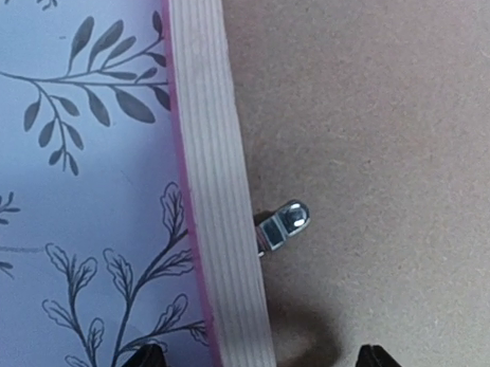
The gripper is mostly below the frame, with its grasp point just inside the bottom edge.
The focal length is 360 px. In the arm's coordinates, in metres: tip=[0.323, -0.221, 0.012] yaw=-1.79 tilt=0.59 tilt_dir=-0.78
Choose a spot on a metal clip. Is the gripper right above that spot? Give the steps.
Metal clip: at (276, 226)
Spot straight below the gripper: (261, 364)
Error right in the image ≈ 0.007 m
Error up in the image ≈ 0.039 m
Image right, in the arm's axes = (cos(yaw), sin(yaw)) = (cos(-1.79), sin(-1.79)) = (-0.217, -0.976)
Image up, in the arm's axes = (-sin(yaw), cos(yaw)) = (0.976, -0.217)
Move = error right × image right + error up × image up = 0.007 × (-0.217, -0.976) + 0.039 × (0.976, -0.217) = (0.037, -0.015) m
Goal = tip + move = (0.323, -0.221) + (0.037, -0.015) = (0.360, -0.236) m
Length of the move = √(0.037² + (-0.015)²) = 0.040 m
Lined up (within 0.02 m)? 0.040 ≥ 0.02, so no
